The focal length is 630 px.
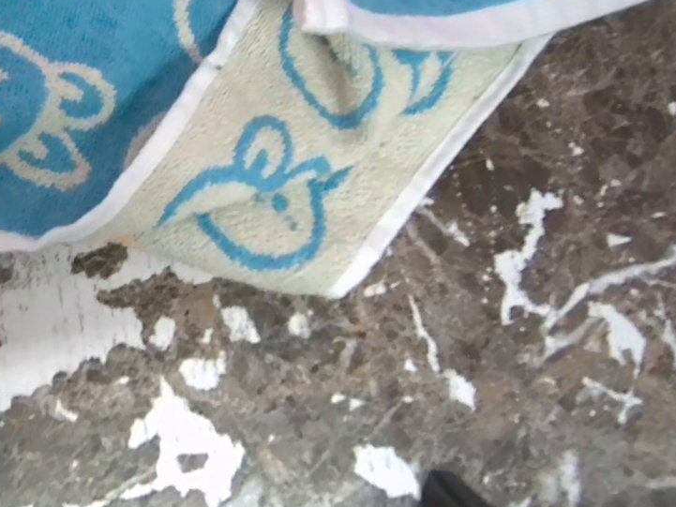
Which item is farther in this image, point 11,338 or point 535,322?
point 535,322

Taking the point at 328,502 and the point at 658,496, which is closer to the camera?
the point at 328,502

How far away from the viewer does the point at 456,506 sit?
0.101 metres

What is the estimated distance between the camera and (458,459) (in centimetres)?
25.6

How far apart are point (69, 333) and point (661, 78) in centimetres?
25.7

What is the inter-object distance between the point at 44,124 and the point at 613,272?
22.2 centimetres

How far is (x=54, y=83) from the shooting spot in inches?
6.54

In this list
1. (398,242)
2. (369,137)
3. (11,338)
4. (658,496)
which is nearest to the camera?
(11,338)

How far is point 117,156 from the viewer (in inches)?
7.00

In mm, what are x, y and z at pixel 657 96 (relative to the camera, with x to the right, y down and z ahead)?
(120, -62, 310)

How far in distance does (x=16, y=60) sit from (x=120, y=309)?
0.261 ft

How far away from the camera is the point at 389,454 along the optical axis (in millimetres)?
242

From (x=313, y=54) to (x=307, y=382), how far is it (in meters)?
0.101

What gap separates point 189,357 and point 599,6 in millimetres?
196

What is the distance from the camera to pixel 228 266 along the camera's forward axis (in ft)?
0.658

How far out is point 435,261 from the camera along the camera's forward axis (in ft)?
0.833

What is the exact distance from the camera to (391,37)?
0.211 meters

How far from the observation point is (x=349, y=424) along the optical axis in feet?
0.769

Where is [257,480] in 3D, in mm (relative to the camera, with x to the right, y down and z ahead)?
(-28, 67, 217)

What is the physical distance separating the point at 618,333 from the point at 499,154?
0.076m

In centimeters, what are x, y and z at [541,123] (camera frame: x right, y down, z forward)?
(7.2, -4.9, 28.1)

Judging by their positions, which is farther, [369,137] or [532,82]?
[532,82]

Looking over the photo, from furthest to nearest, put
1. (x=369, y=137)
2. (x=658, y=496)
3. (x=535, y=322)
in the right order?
(x=658, y=496), (x=535, y=322), (x=369, y=137)
